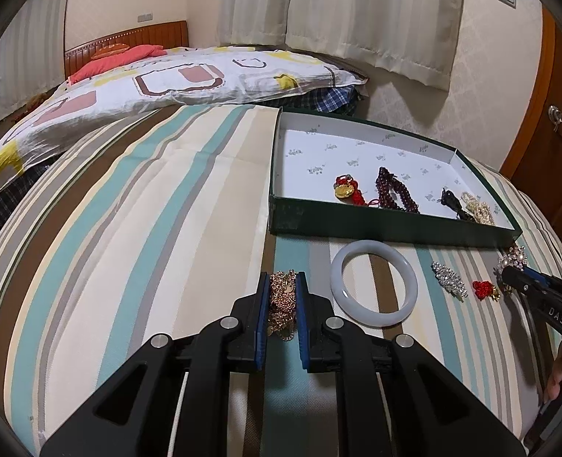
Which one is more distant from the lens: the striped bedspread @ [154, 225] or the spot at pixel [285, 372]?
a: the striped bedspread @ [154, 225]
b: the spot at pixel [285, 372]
a
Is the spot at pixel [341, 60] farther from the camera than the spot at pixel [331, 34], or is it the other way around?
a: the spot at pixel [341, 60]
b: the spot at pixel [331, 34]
a
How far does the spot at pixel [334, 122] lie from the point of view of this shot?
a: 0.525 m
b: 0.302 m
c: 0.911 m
b
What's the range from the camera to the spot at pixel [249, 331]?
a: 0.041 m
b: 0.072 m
b
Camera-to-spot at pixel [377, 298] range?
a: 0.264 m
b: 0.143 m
b
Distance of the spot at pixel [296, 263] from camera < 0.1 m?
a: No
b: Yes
a
